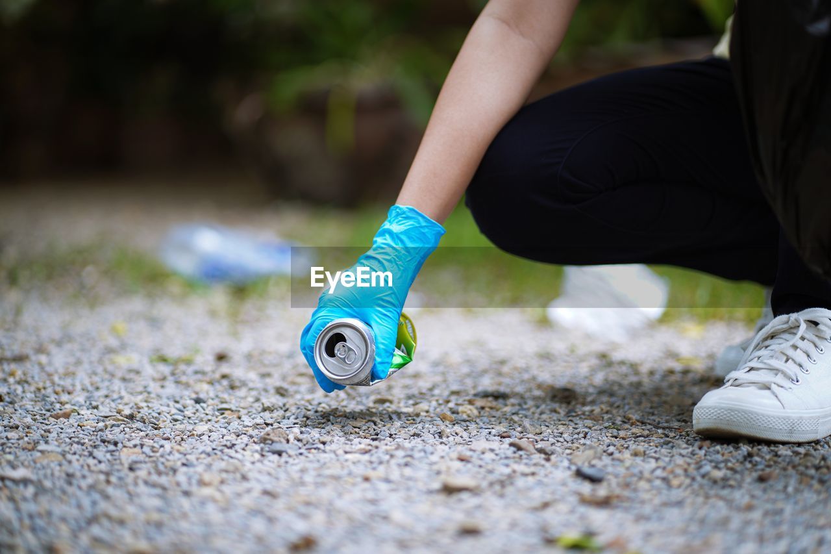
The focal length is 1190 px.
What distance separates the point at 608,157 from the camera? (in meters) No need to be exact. 1.3
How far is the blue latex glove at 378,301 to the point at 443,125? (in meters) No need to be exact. 0.2
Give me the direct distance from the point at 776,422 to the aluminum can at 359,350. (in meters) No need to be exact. 0.4
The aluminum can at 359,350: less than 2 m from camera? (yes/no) yes
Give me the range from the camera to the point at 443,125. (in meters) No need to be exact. 1.3
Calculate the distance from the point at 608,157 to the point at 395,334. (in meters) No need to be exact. 0.3
